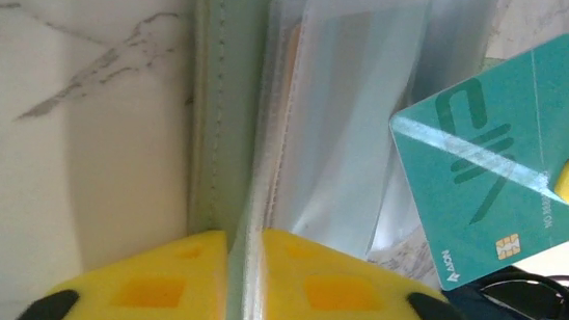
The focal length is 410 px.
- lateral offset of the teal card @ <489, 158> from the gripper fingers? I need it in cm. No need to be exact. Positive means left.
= -8
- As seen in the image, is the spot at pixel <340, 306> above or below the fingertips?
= below
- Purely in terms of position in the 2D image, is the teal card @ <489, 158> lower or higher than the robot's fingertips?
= higher
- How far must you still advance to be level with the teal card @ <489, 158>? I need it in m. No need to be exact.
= 0.04
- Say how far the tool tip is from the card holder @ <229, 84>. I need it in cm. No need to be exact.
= 4
